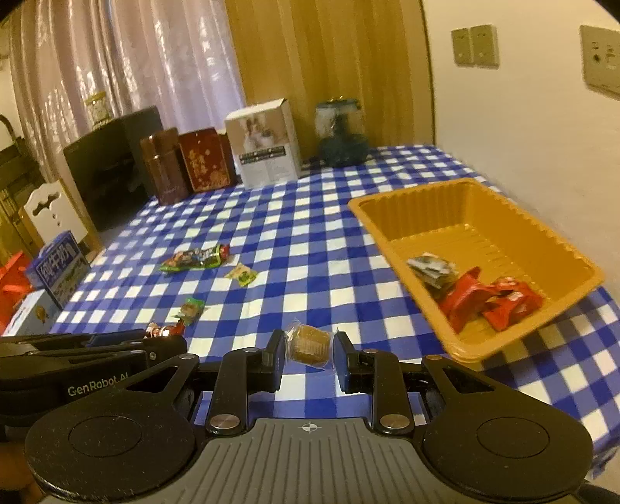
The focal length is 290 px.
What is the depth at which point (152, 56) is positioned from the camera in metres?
1.108

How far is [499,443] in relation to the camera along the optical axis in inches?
1.69

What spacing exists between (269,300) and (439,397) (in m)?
0.286

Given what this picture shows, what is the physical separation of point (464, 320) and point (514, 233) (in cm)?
15.3

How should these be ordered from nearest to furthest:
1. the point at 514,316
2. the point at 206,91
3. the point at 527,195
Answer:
1. the point at 514,316
2. the point at 527,195
3. the point at 206,91

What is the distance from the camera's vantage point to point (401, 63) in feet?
1.923

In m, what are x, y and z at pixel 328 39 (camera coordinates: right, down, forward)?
(0.049, -0.563, 0.548)

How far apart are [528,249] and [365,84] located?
579 mm

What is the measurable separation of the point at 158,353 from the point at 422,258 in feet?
0.790

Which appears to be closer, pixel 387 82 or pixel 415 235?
pixel 415 235

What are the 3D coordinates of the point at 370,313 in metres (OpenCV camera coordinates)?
(0.065, 0.047, 0.296)

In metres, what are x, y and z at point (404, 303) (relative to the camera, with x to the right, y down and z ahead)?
(0.103, 0.038, 0.298)

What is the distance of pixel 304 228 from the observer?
462 mm

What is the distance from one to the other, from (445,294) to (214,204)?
52.1 cm

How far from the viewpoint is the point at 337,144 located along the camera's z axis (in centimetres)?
61.9

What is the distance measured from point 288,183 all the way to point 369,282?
37.7 centimetres

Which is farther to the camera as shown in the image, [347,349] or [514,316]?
[514,316]

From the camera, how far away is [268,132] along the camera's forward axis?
0.568m

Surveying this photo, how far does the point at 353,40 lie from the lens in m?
0.551

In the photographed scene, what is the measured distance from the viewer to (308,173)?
660 millimetres

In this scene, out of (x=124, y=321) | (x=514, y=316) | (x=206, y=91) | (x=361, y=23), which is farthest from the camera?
(x=206, y=91)

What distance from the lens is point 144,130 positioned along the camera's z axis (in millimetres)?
816

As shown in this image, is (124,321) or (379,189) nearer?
(124,321)
